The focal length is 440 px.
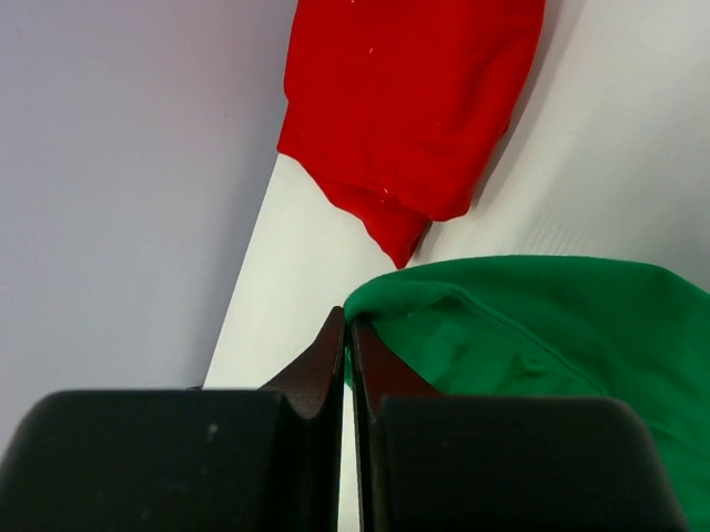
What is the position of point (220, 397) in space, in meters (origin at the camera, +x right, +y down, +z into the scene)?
(-0.011, 0.010, 0.035)

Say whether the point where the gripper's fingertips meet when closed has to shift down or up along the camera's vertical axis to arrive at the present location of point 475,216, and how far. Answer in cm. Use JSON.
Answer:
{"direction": "up", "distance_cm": 5.5}

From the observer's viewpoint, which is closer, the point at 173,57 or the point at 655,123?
the point at 655,123

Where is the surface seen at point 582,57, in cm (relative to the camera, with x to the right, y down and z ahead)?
(13.4, -12.5, 25.4)

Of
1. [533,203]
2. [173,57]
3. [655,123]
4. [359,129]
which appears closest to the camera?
[655,123]

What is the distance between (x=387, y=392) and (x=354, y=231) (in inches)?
12.33

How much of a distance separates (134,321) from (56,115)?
0.25 meters

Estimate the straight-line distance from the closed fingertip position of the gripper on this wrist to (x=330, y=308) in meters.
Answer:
0.27

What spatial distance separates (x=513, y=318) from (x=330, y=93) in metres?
0.25

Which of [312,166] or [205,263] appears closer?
[312,166]

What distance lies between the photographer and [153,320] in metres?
0.53

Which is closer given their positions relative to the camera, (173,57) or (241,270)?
(173,57)

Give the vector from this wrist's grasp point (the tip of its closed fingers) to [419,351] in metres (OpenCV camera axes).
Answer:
(0.030, 0.017, 0.034)

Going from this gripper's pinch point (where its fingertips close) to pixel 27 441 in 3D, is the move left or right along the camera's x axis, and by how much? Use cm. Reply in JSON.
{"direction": "left", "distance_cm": 2.2}

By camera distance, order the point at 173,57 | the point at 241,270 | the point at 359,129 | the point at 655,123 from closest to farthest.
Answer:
1. the point at 655,123
2. the point at 359,129
3. the point at 173,57
4. the point at 241,270

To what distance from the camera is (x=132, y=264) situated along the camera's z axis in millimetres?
468

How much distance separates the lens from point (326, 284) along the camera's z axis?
1.362 feet

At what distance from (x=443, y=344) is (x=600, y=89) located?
0.18 m

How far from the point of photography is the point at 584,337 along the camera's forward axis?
201 millimetres

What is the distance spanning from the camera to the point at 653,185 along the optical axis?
0.23 meters

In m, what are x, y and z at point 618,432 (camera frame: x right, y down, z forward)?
(0.020, 0.012, 0.033)

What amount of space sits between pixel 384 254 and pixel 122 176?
26.0cm

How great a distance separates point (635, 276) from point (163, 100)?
39.5 centimetres

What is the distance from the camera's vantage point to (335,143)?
0.36 m

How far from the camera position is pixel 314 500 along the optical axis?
0.188 ft

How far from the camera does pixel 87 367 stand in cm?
50.3

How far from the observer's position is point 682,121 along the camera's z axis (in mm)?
221
